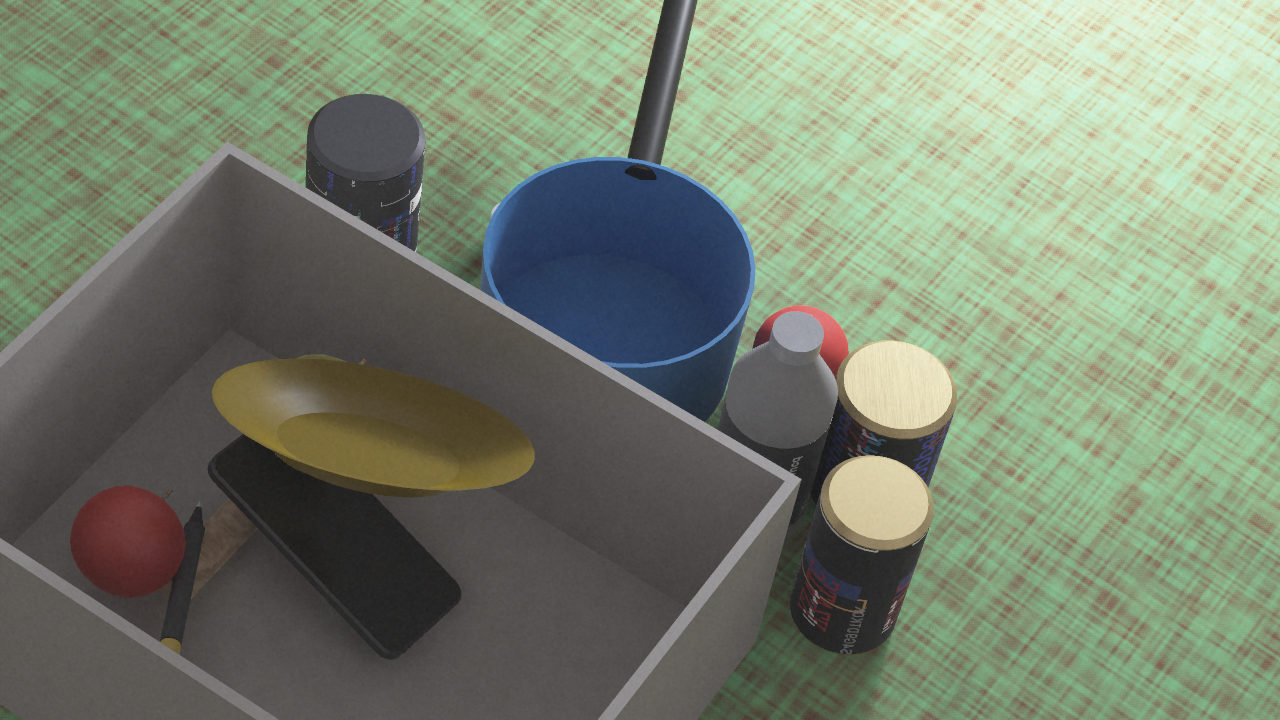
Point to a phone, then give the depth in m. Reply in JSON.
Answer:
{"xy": [340, 546], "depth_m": 1.612}

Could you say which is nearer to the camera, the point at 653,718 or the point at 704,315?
the point at 653,718

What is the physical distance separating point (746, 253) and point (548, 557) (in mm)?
229

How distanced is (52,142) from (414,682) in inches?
18.86

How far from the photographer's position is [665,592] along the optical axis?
166.3 cm

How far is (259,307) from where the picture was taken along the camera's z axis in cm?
171.3

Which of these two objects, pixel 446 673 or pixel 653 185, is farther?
pixel 653 185

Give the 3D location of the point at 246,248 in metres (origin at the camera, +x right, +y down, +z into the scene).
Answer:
(-0.240, -0.068, 1.676)

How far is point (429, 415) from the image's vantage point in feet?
5.17

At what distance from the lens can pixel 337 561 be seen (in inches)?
63.19

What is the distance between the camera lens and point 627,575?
167.0 cm

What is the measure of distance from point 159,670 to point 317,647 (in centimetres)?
20.5

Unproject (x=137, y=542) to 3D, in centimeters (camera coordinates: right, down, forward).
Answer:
(-28.4, 10.3, 155.0)

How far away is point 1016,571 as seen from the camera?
5.607 ft

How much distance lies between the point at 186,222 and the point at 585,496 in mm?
286

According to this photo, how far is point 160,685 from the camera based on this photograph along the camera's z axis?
142.9cm

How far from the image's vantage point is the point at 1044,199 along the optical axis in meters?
1.91

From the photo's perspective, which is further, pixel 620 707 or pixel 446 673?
pixel 446 673
